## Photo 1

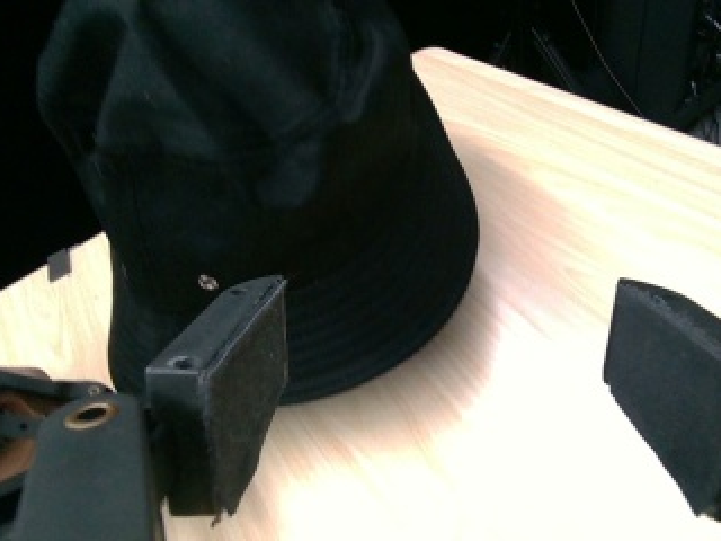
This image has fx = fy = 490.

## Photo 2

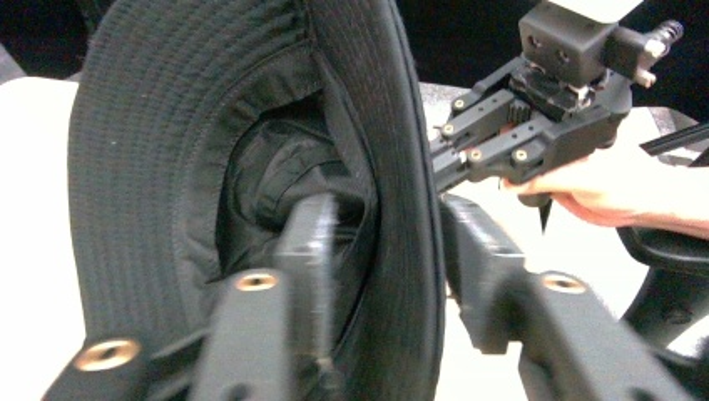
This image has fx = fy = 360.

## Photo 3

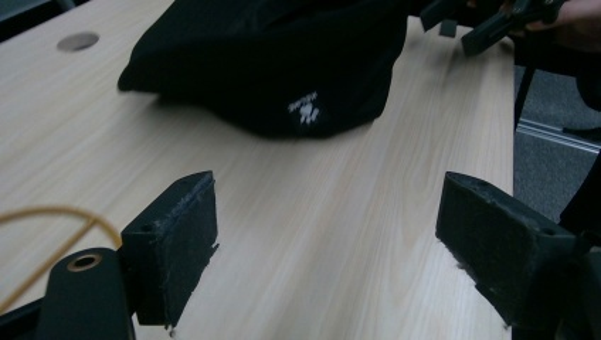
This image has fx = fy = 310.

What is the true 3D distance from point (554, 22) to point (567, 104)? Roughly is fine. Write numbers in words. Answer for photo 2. forty-three millimetres
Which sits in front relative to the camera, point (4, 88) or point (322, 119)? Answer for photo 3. point (322, 119)
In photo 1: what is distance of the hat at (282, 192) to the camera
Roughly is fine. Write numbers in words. two hundred two millimetres
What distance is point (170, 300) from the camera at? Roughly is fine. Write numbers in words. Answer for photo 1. two hundred forty-three millimetres
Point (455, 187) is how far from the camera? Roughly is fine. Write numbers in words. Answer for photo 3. eighty-nine millimetres
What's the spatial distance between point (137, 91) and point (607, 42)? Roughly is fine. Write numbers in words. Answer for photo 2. two hundred thirty-four millimetres
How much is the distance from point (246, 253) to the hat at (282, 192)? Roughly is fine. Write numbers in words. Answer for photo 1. thirty-six millimetres
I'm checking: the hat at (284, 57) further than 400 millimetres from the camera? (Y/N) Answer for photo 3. N
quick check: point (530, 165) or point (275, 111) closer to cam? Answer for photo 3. point (275, 111)
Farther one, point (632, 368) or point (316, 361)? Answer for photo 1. point (316, 361)
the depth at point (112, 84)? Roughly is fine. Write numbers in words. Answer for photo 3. three hundred thirty-seven millimetres
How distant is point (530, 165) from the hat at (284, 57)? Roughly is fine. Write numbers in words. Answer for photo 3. one thousand three hundred four millimetres
